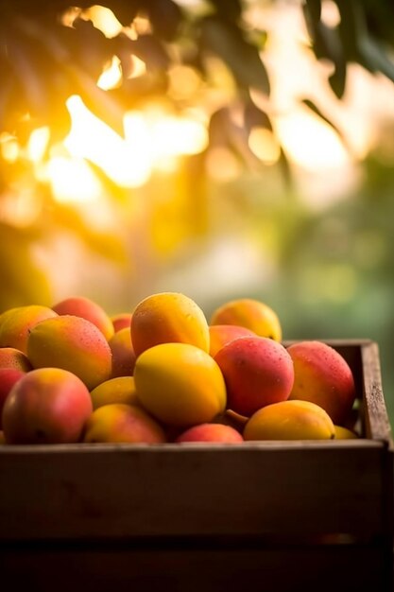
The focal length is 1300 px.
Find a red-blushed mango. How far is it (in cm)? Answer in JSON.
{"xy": [179, 384], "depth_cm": 116.4}
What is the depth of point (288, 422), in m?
1.16
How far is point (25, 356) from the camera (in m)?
1.27
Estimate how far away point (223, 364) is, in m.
1.24
